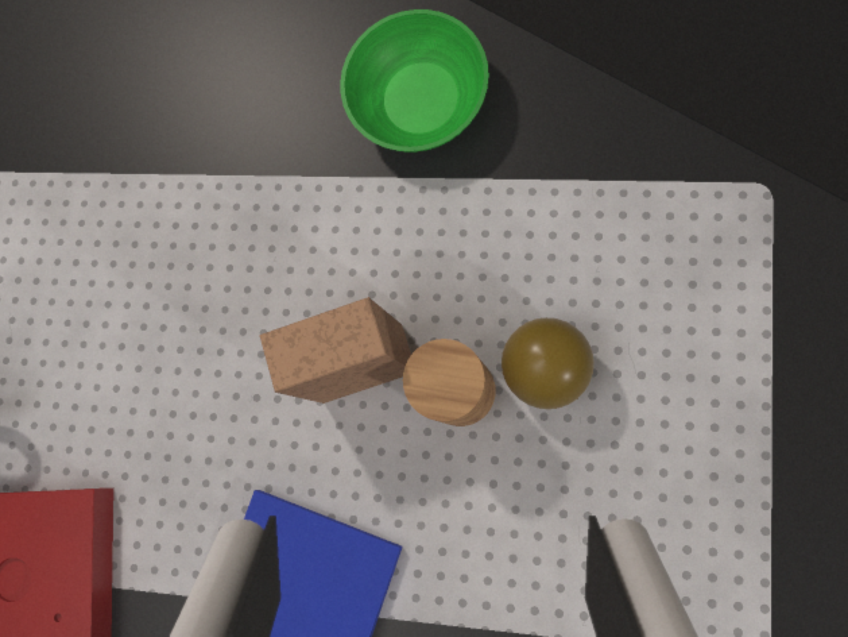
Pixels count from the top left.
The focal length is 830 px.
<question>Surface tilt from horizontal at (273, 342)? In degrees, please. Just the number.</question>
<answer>0</answer>
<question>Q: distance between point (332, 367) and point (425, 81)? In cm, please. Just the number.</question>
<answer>23.7</answer>
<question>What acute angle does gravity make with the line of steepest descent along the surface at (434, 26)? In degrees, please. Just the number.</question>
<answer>24</answer>
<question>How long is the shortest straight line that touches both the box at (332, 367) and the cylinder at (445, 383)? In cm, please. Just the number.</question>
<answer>0.8</answer>
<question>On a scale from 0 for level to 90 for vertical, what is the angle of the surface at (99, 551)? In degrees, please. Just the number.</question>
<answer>89</answer>
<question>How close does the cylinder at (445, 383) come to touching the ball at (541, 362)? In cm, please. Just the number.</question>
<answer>0.8</answer>
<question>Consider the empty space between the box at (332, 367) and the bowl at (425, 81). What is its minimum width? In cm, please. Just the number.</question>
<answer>11.1</answer>
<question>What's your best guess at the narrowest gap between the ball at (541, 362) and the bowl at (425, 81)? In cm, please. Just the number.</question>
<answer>13.2</answer>
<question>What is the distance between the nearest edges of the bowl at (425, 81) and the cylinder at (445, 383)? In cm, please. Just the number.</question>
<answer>13.4</answer>
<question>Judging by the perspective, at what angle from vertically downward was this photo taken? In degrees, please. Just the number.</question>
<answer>13</answer>
